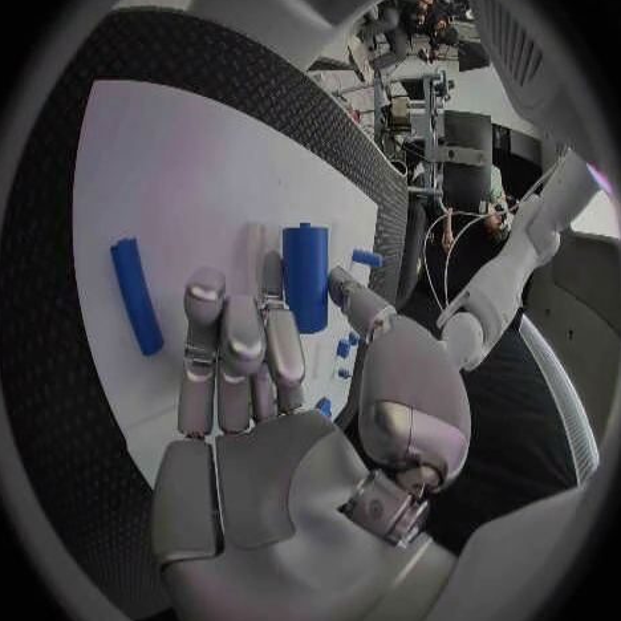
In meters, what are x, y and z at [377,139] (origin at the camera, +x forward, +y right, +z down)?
(0.862, 0.419, -0.840)

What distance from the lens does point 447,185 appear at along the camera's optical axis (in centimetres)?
77.3

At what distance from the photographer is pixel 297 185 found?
14.4 cm

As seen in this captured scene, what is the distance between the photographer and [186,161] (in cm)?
7.5

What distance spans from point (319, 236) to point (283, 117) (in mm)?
95

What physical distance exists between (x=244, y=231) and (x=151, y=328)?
80 mm

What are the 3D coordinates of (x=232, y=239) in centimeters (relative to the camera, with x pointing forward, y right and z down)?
(11.2, -5.4, -3.9)

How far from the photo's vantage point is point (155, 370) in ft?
0.29

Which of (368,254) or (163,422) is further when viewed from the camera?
(368,254)

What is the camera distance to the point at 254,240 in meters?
0.12

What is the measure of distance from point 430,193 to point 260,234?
3.689 ft

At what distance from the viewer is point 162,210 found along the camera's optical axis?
7.3 centimetres

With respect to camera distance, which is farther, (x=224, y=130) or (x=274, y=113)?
(x=274, y=113)

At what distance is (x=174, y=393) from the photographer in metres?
0.10

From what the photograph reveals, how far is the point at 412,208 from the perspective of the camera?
1051mm

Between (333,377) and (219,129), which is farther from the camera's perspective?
(333,377)

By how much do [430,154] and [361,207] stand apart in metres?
1.06

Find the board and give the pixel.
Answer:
(137, 295)

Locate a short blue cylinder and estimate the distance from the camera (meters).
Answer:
(304, 274), 0.119 meters
